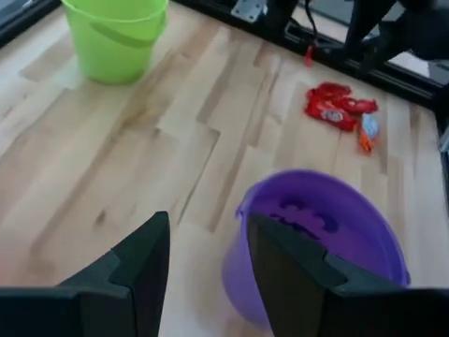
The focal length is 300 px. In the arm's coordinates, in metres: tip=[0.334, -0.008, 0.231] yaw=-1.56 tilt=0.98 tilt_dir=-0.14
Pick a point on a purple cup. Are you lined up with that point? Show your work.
Purple cup: pixel (357, 232)
Spot straight below the gripper: (142, 324)
Offset right in the image: about 0.199 m
Offset up in the image: about 0.075 m
Image right, in the arm's axes = (cos(yaw), sin(yaw)) = (cos(-1.56), sin(-1.56)) = (0.011, -1.000)
Image up, in the arm's axes = (-sin(yaw), cos(yaw)) = (1.000, 0.011)
Move = offset right * image right + offset up * image up = 0.199 * (0.011, -1.000) + 0.075 * (1.000, 0.011) = (0.077, -0.198) m
Goal = tip + move = (0.334, -0.008) + (0.077, -0.198) = (0.411, -0.206) m
Length of the move = sqrt(0.077^2 + (-0.198)^2) = 0.212 m
Lined up (within 0.02 m)? 0.212 >= 0.02, so no
